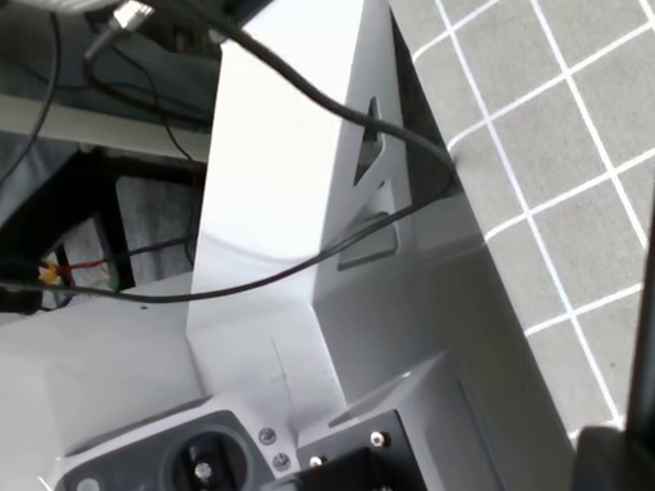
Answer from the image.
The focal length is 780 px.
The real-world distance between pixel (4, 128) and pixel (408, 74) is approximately 55.1 centimeters.
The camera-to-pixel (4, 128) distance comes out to 82.7 centimeters.
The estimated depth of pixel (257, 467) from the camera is 44.8 centimeters.
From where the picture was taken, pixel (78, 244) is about 141.2 centimeters away.
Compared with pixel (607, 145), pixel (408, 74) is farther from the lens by 11.2 centimeters.
